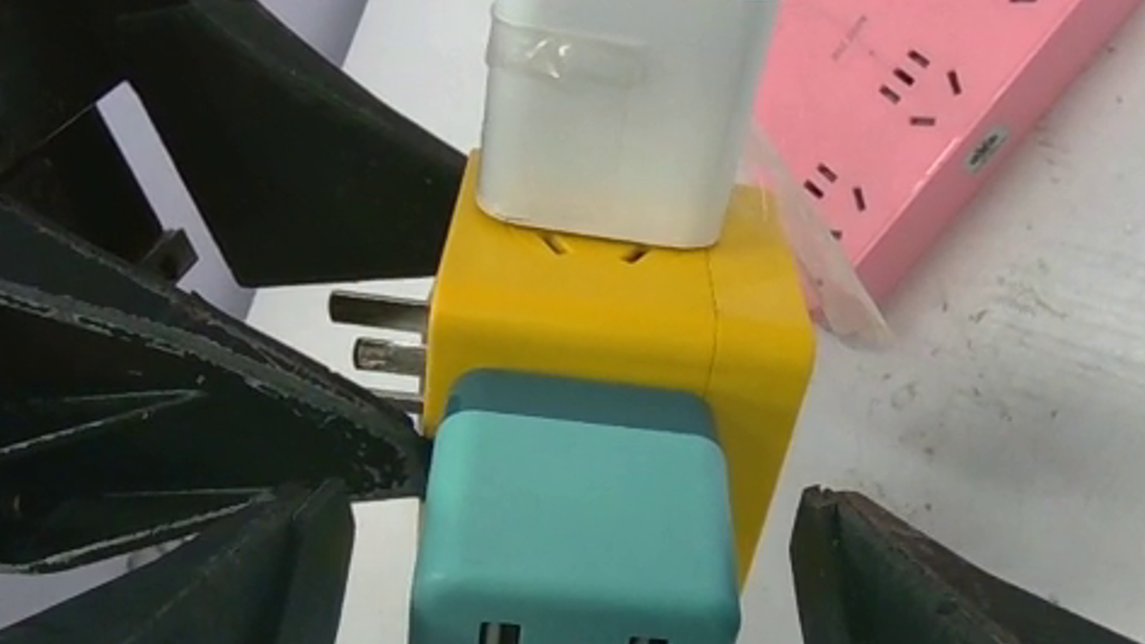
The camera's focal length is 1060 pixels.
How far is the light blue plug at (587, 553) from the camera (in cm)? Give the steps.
Actual size ≈ 3.8 cm
Endpoints: (421, 534), (736, 571)
Size in the image = √((736 - 421)² + (571 - 534)²) = 317 px
Distance from the camera = focal length · actual size / size in the image = 1060 · 3.8 / 317 = 12.7 cm
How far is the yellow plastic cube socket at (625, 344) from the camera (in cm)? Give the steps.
Actual size ≈ 5.7 cm
Endpoints: (435, 286), (803, 400)
Size in the image = √((803 - 435)² + (400 - 286)²) = 385 px
Distance from the camera = focal length · actual size / size in the image = 1060 · 5.7 / 385 = 15.7 cm
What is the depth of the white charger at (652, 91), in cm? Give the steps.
Actual size ≈ 4.1 cm
Endpoints: (488, 65), (750, 108)
Size in the image = √((750 - 488)² + (108 - 65)²) = 266 px
Distance from the camera = focal length · actual size / size in the image = 1060 · 4.1 / 266 = 16.3 cm
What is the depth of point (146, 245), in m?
0.233
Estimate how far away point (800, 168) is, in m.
0.328
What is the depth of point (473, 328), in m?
0.153
